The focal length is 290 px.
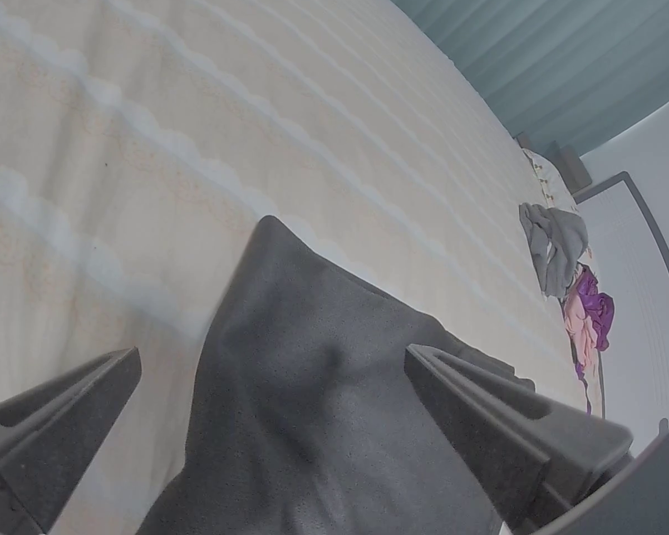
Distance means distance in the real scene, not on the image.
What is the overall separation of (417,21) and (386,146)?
136.4cm

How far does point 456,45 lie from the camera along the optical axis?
1155 mm

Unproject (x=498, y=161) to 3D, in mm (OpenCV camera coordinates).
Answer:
(439, -255, 687)

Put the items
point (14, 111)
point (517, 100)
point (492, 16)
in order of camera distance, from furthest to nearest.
point (517, 100)
point (492, 16)
point (14, 111)

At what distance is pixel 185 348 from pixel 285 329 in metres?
0.046

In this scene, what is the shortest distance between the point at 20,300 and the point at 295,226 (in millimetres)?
144

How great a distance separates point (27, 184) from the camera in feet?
0.247

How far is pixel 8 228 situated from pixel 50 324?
0.044m

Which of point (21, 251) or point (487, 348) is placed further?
point (487, 348)

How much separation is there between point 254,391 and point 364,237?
5.24 inches

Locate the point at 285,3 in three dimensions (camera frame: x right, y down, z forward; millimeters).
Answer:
(-46, -325, 264)

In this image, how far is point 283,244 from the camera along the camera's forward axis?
0.151m

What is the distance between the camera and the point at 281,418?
0.401ft

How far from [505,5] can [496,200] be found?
1244mm

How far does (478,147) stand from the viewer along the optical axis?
57.4 cm

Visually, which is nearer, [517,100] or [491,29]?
[491,29]

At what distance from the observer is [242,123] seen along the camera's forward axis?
0.166 metres

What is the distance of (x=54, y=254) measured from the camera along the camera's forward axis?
0.082 meters

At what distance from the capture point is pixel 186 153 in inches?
5.28

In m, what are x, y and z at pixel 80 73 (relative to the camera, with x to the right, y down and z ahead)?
(-0.136, -0.103, 0.096)

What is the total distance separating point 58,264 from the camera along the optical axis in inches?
3.25

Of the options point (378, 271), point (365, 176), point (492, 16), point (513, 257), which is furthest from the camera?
point (492, 16)

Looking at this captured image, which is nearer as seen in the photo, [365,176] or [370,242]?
[370,242]
